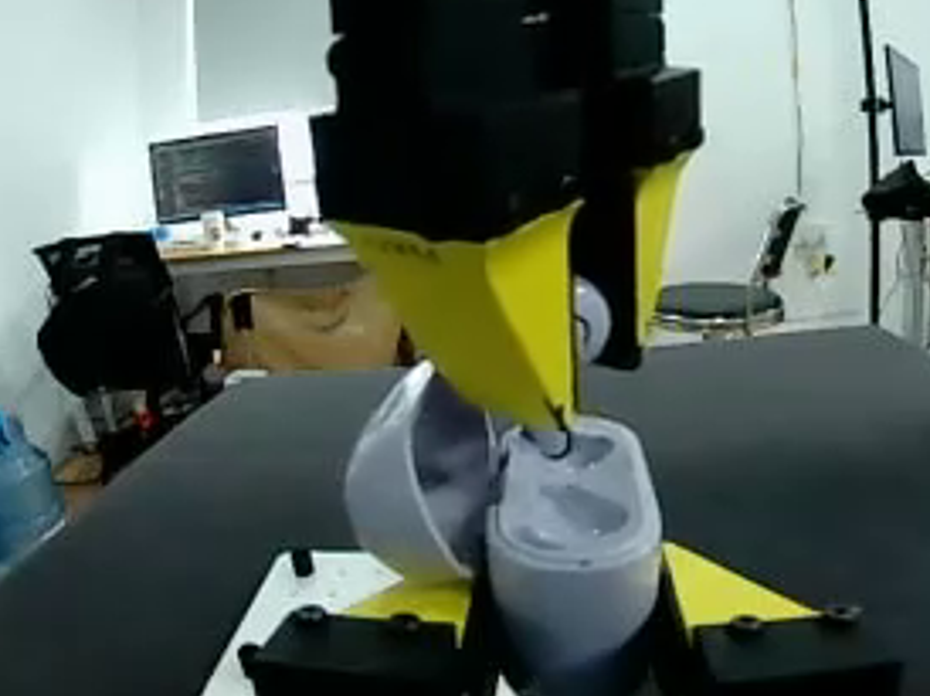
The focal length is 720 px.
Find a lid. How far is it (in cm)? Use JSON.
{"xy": [408, 477], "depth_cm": 9.5}
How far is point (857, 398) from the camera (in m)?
0.52
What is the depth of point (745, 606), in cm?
8.9
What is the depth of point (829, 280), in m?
2.95
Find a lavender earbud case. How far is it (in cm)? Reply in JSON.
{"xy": [571, 548], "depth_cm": 9.1}
